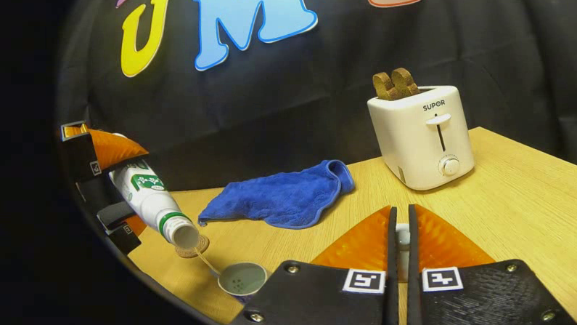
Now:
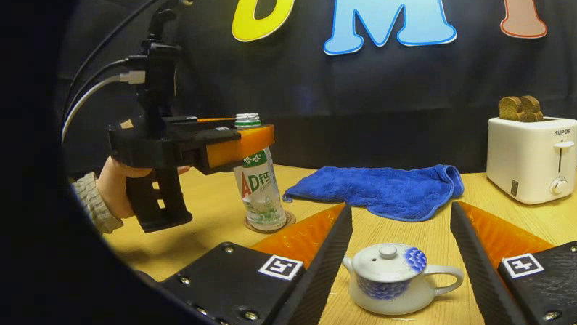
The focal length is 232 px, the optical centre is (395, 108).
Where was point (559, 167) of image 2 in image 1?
[443, 145]
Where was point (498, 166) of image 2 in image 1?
[387, 150]
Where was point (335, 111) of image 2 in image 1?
[221, 126]
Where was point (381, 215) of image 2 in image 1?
[275, 225]
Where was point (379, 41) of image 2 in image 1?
[242, 44]
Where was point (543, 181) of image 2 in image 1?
[427, 163]
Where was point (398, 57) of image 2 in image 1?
[265, 57]
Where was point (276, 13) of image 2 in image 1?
[152, 39]
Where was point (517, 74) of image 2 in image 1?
[396, 45]
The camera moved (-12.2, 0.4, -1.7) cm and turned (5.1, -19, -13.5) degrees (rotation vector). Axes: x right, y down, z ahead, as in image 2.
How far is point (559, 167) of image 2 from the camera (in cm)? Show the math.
Match in image 1: (443, 145)
Lens distortion: too large to triangulate
Estimated depth: about 31.3 cm
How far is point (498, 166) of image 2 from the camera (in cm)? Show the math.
Match in image 1: (387, 150)
Lens distortion: too large to triangulate
Estimated depth: about 46.7 cm
